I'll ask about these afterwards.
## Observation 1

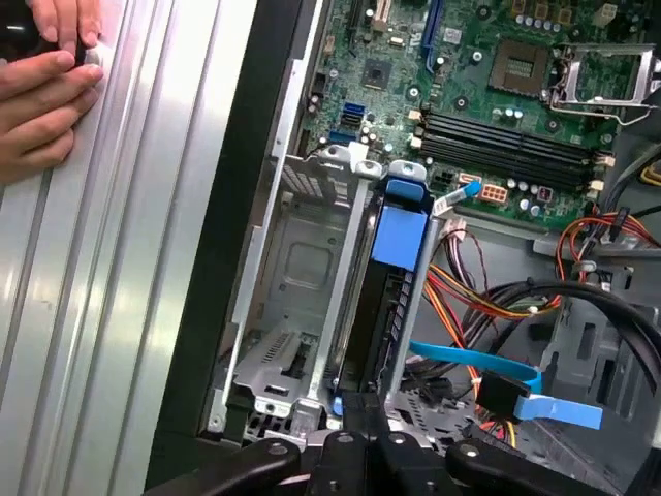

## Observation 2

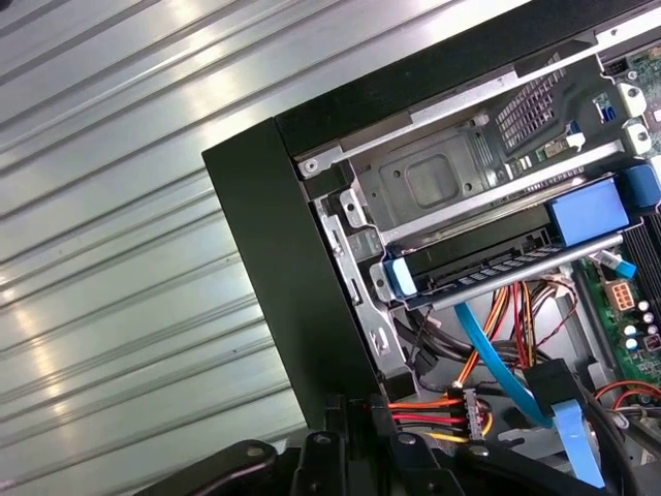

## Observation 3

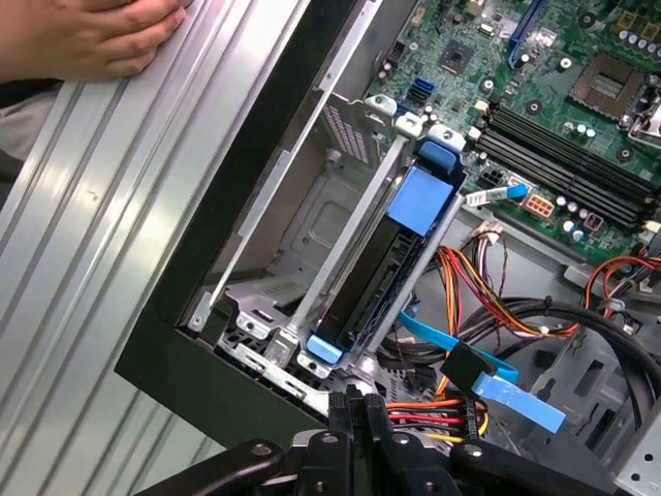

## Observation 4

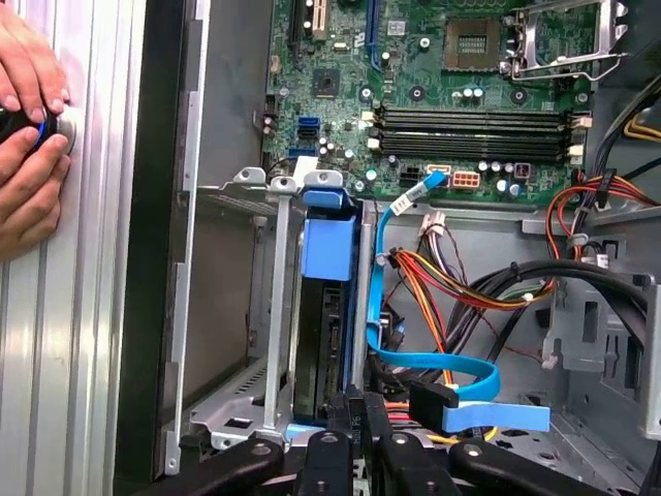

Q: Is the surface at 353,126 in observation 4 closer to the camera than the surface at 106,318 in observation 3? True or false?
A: True.
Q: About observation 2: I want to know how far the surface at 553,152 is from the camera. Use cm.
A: 23.2 cm.
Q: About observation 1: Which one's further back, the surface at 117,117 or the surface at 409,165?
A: The surface at 117,117.
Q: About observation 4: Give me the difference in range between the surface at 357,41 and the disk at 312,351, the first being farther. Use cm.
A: 13.3 cm.
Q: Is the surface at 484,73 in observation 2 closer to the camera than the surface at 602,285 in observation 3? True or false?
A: True.
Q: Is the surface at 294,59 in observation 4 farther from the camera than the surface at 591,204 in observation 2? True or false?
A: True.
